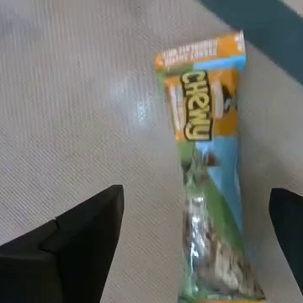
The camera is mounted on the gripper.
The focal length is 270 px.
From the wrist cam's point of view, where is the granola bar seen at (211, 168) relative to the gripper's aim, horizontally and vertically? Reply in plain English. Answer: 0.5 centimeters right and 0.6 centimeters up, then it's aligned.
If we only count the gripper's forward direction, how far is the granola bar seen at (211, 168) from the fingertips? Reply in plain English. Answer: 1.8 centimeters from the fingertips.
